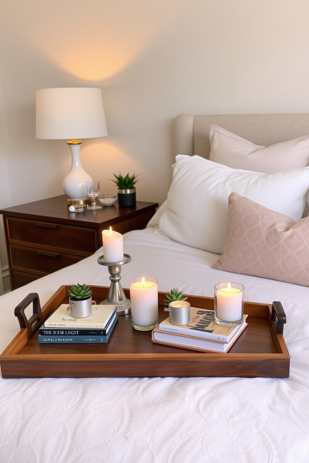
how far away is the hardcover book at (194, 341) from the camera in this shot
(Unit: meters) 1.535 meters
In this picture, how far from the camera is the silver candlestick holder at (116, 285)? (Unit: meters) 1.770 meters
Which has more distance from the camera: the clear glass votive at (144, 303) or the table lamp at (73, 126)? the table lamp
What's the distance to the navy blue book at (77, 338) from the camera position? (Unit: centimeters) 159.0 centimeters
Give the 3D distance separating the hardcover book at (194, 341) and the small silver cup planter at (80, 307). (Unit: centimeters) 29.8 centimeters
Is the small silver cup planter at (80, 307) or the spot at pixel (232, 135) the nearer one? the small silver cup planter at (80, 307)
